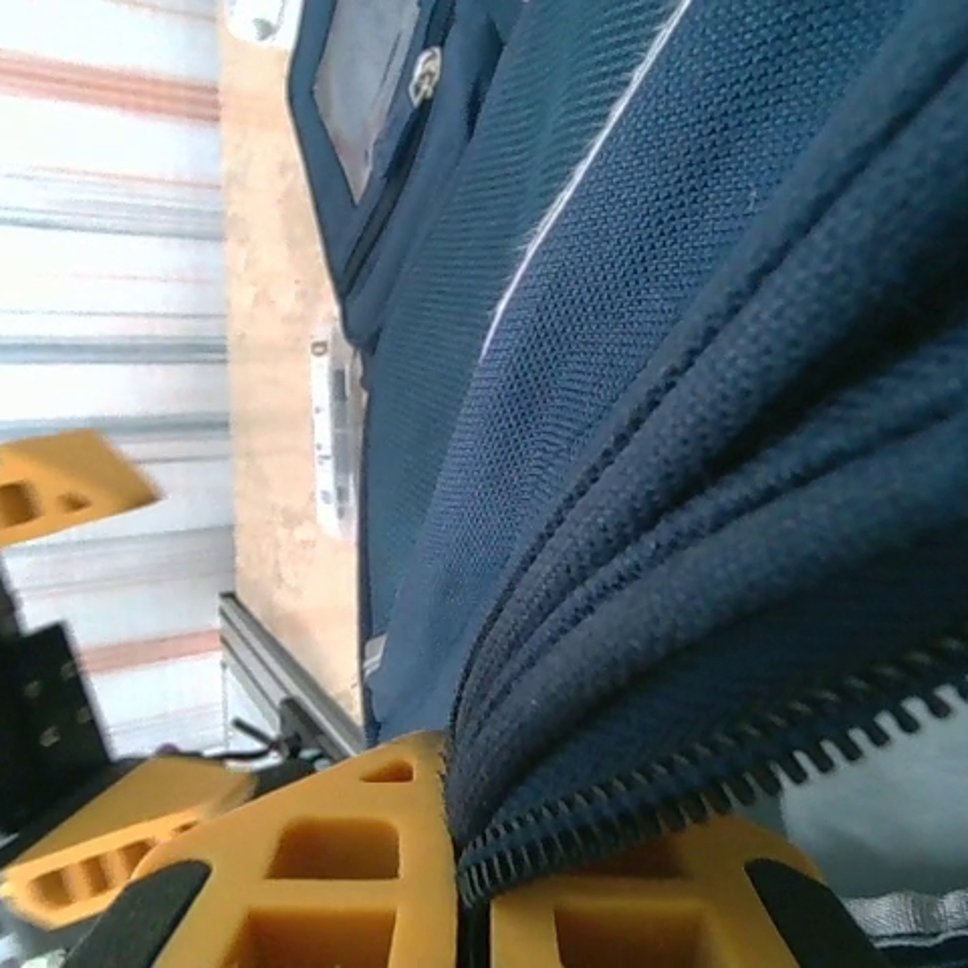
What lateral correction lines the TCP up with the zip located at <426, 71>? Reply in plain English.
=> The lateral shift required before the jaws line up with the zip located at <426, 71> is 1.7 cm left.
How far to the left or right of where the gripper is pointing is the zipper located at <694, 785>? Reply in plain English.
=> The lateral move that lines the hand up with the zipper located at <694, 785> is 1.5 cm right.
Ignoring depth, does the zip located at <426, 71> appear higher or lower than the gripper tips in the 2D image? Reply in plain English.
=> In the 2D image, the zip located at <426, 71> appears higher than the gripper tips.
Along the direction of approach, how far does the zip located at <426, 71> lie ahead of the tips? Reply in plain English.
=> To be level with the zip located at <426, 71>, the gripper must still advance 19.6 cm.
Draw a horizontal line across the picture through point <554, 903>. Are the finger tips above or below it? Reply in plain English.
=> In the picture, the finger tips are above point <554, 903>.
